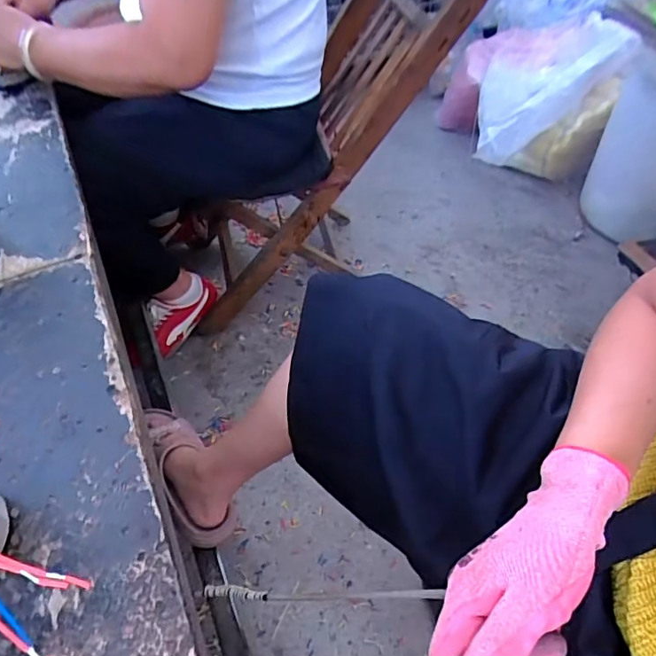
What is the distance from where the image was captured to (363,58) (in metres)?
1.002

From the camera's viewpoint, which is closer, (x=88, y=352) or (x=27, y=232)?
(x=88, y=352)

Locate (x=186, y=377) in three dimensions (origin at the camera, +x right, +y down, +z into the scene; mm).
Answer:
(-307, 109, 1105)

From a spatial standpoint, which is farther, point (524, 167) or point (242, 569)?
point (524, 167)

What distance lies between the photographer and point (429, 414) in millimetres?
483

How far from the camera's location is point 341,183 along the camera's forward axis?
0.962 meters

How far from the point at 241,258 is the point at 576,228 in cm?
87.8

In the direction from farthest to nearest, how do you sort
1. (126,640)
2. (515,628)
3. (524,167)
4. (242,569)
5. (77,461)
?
(524,167) > (242,569) > (77,461) > (126,640) > (515,628)

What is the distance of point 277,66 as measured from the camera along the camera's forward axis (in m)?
0.822

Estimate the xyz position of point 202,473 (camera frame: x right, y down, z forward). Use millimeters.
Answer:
(-175, 204, 698)

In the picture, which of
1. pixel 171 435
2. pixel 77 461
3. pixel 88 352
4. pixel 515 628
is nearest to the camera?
pixel 515 628

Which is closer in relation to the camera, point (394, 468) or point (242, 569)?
point (394, 468)

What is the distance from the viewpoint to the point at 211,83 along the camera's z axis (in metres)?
0.813

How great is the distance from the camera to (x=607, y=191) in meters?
1.297

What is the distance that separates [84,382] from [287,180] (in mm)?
593

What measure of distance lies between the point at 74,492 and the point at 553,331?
1049 mm

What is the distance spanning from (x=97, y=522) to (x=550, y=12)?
176.2 centimetres

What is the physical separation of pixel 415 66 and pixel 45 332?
70.5 centimetres

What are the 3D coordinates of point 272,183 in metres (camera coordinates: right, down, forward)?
(-0.098, -0.253, 0.919)

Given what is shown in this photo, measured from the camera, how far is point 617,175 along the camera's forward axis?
1247 millimetres

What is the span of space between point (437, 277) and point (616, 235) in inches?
19.01

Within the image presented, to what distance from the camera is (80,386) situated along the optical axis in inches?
17.28

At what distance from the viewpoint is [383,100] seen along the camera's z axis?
2.945 ft
